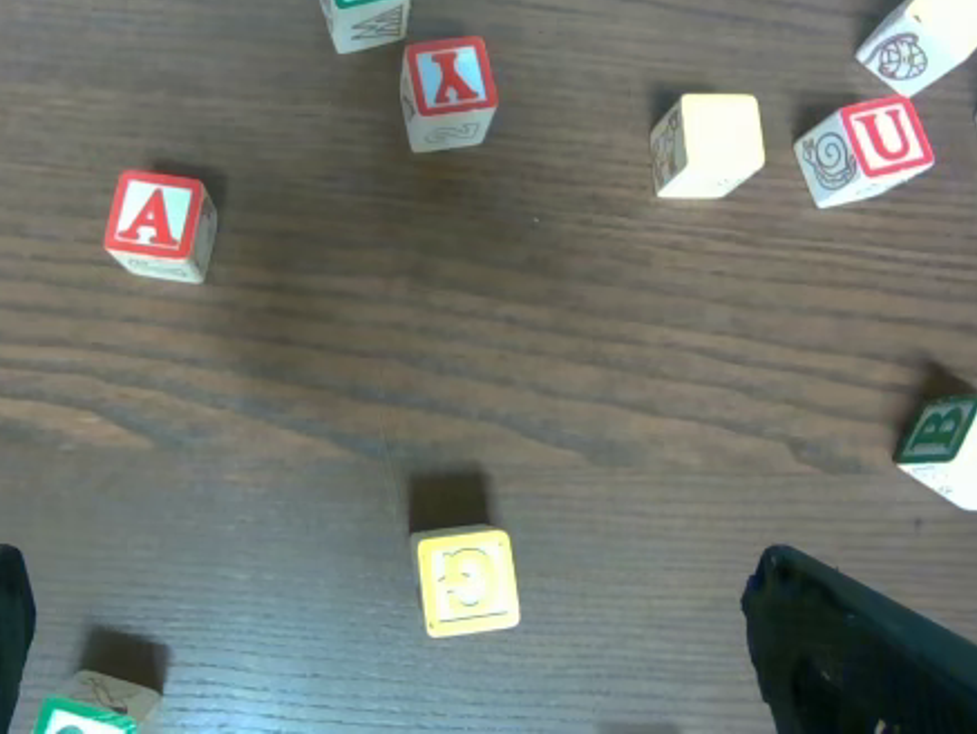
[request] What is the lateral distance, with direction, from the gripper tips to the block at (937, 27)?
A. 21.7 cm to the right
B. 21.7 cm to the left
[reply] A
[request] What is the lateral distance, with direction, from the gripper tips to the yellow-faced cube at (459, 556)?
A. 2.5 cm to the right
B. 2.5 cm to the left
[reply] A
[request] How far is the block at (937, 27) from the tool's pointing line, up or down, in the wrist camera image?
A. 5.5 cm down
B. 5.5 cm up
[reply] B
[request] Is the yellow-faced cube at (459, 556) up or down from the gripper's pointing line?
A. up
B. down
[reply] B
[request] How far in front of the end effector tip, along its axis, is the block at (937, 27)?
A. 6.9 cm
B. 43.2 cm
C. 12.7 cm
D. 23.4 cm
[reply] D
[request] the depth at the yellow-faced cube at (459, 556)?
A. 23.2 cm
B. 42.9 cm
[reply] A
